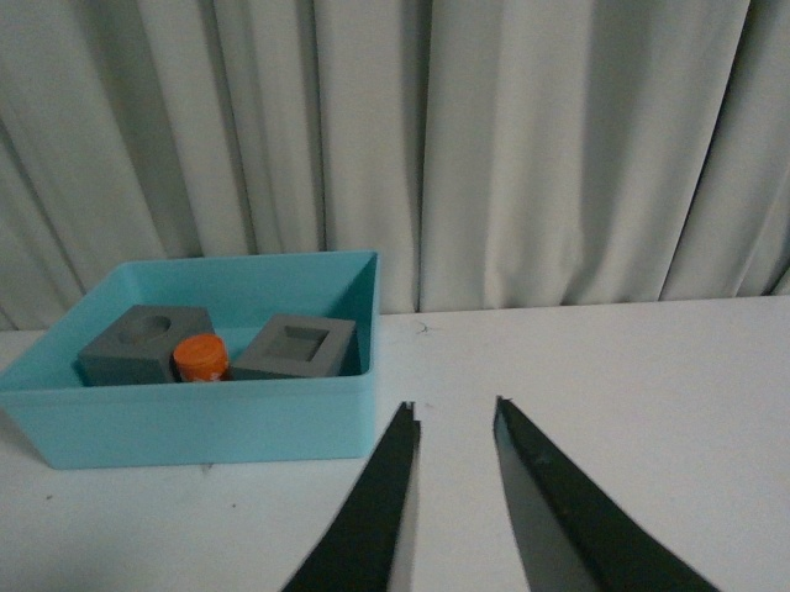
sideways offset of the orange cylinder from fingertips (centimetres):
left 19.0
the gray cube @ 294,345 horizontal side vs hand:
left
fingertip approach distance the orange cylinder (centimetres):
29.6
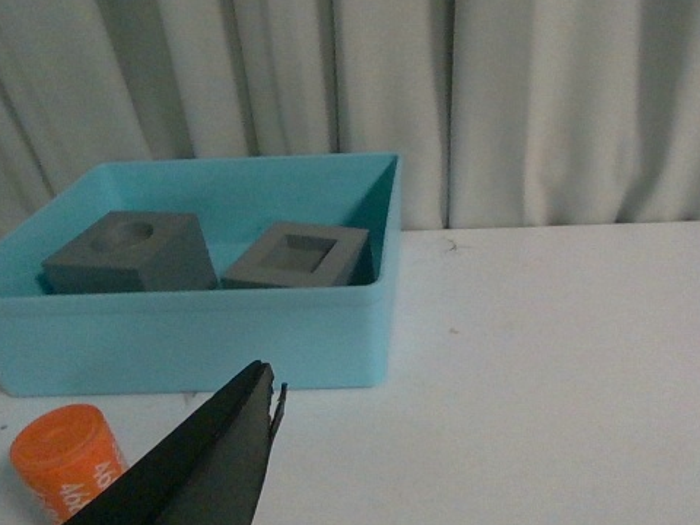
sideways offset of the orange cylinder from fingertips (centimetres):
left 20.6
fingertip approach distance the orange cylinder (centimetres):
13.0
